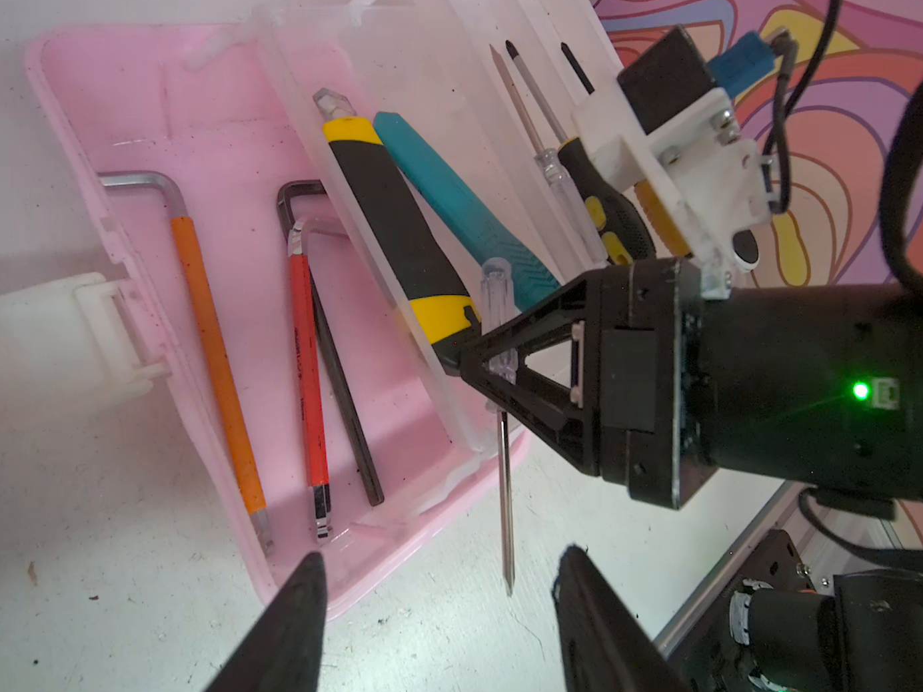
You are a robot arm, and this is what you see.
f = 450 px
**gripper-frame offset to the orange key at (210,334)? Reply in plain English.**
The TCP reaches the orange key at (210,334) after a tool-frame translation of 0.123 m to the left, 0.027 m down and 0.158 m forward.

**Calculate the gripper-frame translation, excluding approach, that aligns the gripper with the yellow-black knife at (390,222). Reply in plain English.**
In the plane at right angles to the fingers, the tool must move to align with the yellow-black knife at (390,222) by 0.022 m to the left and 0.030 m up.

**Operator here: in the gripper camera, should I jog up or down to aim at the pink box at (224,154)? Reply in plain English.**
To point right at the pink box at (224,154), the image-frame shift for the gripper is up.

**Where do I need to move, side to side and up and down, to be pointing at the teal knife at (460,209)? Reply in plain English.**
To center the teal knife at (460,209) on the tool axis, the gripper moves 0.015 m to the right and 0.029 m up.

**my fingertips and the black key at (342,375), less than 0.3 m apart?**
Yes.

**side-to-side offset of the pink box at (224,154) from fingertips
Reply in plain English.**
I need to move sideways to line up with the pink box at (224,154), and the move is 0.136 m to the left.

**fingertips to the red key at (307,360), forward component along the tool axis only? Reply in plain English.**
Ignoring sideways offset, the red key at (307,360) is ahead of the fingertips along the gripper's axis by 0.163 m.

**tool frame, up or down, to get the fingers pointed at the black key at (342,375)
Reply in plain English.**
To aim directly at the black key at (342,375), the end effector must shift, in its own frame, down.

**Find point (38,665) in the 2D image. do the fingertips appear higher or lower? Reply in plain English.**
In the 2D image, the fingertips appear higher than point (38,665).

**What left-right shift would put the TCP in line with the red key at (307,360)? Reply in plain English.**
The sideways correction needed to align the end effector with the red key at (307,360) is 0.074 m to the left.

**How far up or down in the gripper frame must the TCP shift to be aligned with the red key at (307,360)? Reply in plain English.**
For the arm to point straight at the red key at (307,360), its up/down shift in the end effector's frame is 0.046 m down.

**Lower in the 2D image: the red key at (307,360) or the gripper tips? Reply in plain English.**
In the 2D image, the gripper tips appear lower than the red key at (307,360).

